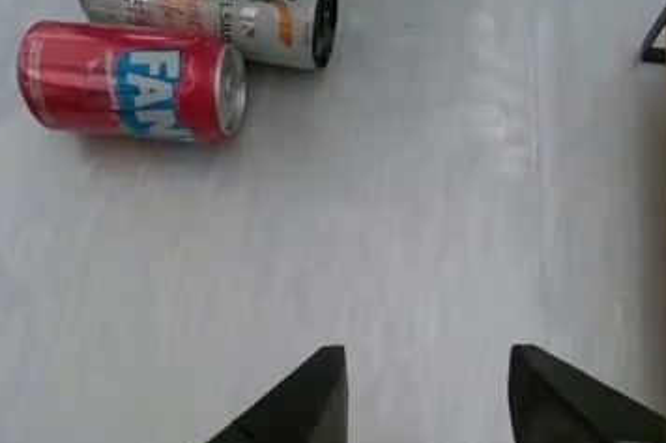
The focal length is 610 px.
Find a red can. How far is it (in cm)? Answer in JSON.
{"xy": [139, 81], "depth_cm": 34.0}
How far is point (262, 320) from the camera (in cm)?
37.7
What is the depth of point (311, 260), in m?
0.39
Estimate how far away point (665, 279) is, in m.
0.37
